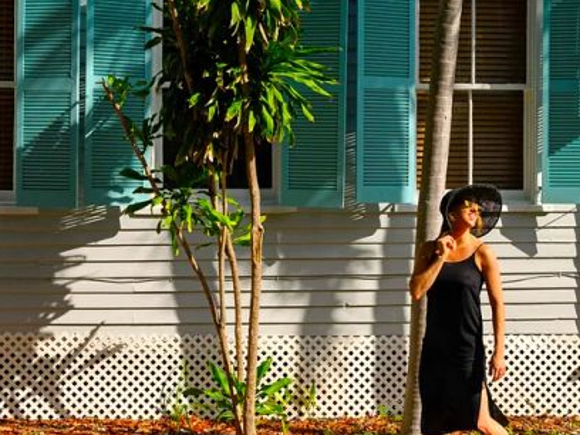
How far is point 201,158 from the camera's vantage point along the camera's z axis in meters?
7.81

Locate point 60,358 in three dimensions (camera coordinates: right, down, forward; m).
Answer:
(-1.85, 1.14, 9.24)

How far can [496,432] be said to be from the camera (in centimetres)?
645

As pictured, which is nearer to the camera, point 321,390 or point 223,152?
point 223,152

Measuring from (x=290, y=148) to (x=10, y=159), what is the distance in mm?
2304

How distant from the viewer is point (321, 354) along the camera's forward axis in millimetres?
9309

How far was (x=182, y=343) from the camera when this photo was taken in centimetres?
927

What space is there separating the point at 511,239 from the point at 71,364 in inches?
147

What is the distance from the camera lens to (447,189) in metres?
9.50

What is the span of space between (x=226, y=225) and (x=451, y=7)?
217cm

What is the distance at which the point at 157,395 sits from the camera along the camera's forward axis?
9.29 metres

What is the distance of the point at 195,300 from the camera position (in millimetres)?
9269

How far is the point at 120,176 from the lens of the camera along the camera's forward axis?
353 inches

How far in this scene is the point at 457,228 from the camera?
257 inches

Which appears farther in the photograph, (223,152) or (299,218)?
(299,218)

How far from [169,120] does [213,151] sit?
0.40 metres

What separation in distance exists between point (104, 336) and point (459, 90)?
3.55m

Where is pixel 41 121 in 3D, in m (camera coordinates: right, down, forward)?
(-1.94, -0.75, 8.96)

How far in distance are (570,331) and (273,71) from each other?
357 centimetres

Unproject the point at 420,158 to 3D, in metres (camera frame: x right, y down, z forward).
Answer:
(1.09, -0.49, 9.44)
